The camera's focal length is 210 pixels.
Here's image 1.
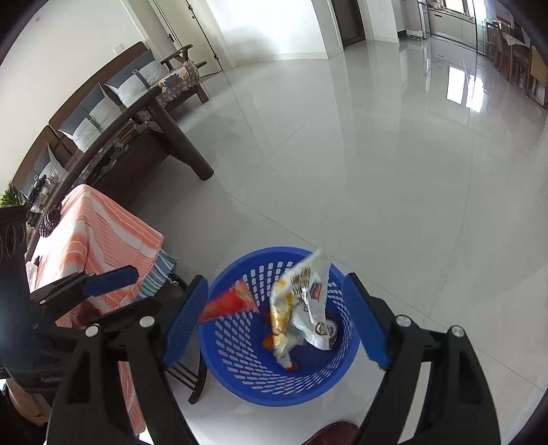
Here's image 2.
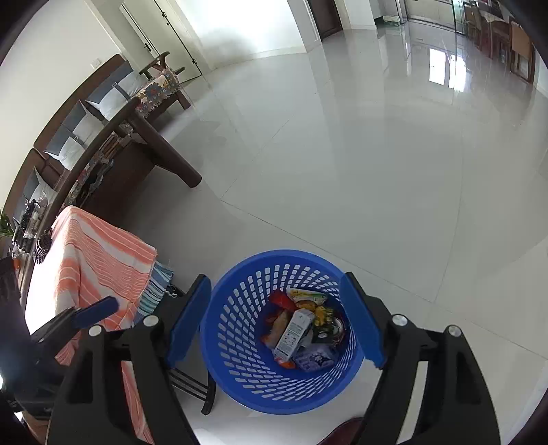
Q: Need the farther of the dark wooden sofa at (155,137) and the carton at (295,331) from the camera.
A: The dark wooden sofa
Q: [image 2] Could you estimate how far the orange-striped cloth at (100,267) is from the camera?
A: 11.6 in
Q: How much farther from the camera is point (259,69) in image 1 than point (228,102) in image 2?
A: 20.1 in
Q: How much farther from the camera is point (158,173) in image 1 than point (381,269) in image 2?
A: 24.9 in
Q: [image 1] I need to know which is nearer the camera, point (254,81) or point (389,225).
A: Point (389,225)
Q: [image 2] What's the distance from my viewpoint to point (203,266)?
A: 26.3 in
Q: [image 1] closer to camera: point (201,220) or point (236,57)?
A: Point (201,220)
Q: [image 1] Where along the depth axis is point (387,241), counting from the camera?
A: 21.3 in
